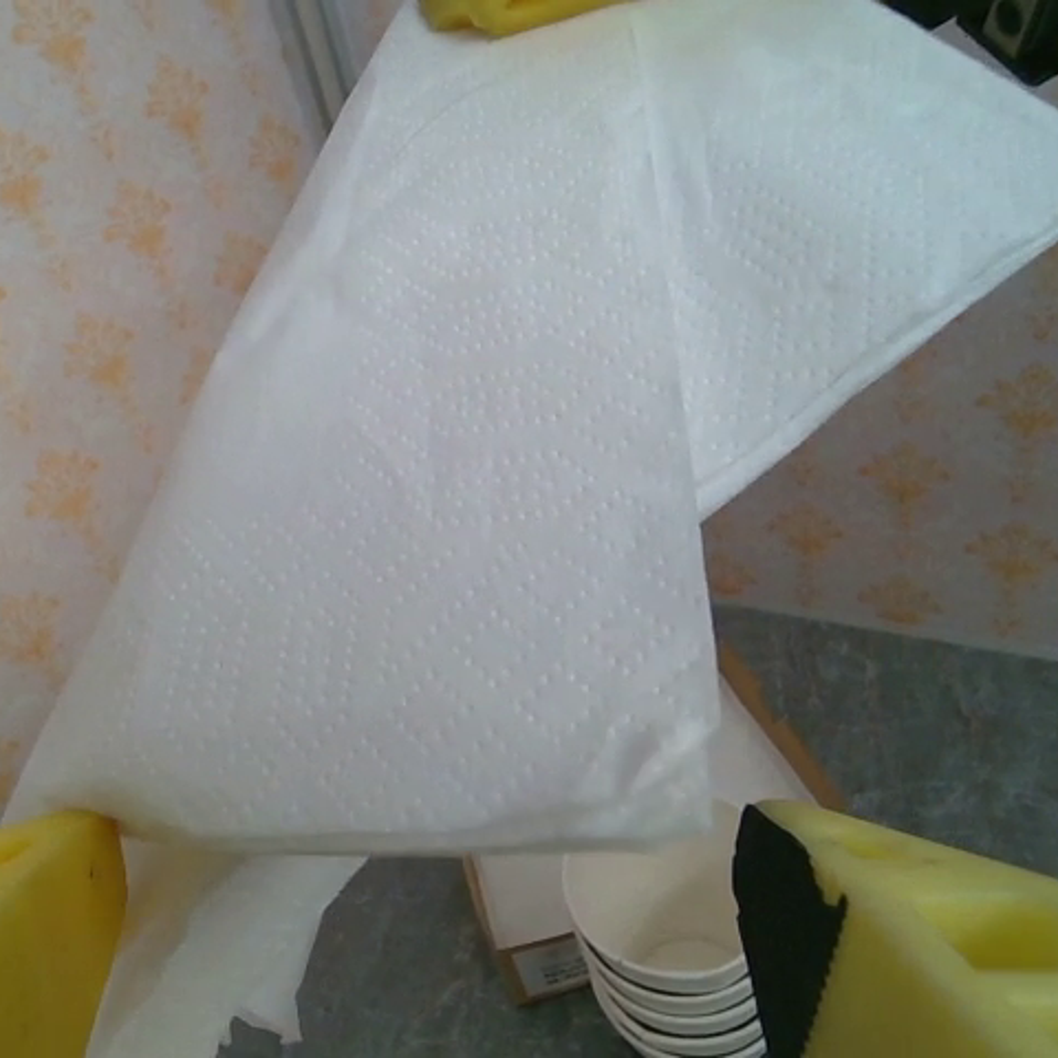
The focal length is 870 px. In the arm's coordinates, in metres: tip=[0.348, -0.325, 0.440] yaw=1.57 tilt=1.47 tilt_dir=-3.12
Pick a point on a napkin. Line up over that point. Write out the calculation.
Napkin: at (466, 508)
Spot straight below the gripper: (421, 851)
Error right in the picture ≈ 0.013 m
Error up in the picture ≈ 0.013 m
Picture right, in the arm's axes = (cos(yaw), sin(yaw)) = (cos(1.57), sin(1.57)) = (0.001, 1.000)
Picture up, in the arm's axes = (-sin(yaw), cos(yaw)) = (-1.000, 0.001)
Move = error right · picture right + error up · picture up = 0.013 · (0.001, 1.000) + 0.013 · (-1.000, 0.001) = (-0.013, 0.013) m
Target = tip + move = (0.348, -0.325) + (-0.013, 0.013) = (0.335, -0.312) m
Length of the move = √((-0.013)² + 0.013²) = 0.018 m
Lined up already (within 0.02 m)? 0.018 < 0.02, so yes
